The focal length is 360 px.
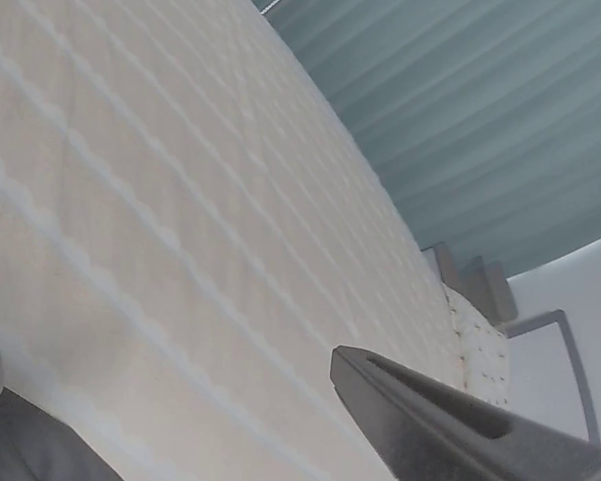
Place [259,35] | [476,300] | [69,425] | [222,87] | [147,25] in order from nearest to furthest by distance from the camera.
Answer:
[69,425] → [147,25] → [222,87] → [259,35] → [476,300]

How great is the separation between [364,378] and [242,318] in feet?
0.883

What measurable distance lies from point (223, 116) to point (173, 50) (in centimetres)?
11.5

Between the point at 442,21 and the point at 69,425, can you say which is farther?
the point at 442,21

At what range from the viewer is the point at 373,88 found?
4.374 feet

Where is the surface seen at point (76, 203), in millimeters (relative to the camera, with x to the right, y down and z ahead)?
(-157, -23, 220)

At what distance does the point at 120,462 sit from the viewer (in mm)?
192

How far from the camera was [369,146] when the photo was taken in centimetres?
149.4

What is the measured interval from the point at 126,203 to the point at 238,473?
0.246m

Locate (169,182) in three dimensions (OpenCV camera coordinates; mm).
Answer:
(-121, -53, 318)

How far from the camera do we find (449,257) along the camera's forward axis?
6.003 ft

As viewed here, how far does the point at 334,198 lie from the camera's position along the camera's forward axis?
72.8 centimetres

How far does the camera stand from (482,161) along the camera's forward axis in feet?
4.919

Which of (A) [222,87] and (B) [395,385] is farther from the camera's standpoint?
(A) [222,87]

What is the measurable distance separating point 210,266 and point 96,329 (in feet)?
0.452

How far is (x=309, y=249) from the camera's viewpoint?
533 mm

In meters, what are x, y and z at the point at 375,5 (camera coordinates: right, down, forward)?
(0.317, -0.787, 1.134)

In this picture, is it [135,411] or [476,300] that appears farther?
[476,300]

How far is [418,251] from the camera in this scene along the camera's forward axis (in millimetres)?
1320

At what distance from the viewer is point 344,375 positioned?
0.331ft

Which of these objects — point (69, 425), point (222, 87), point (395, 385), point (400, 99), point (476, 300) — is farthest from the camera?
point (476, 300)

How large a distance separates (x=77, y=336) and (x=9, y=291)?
0.171 feet

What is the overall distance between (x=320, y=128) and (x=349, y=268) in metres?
0.368
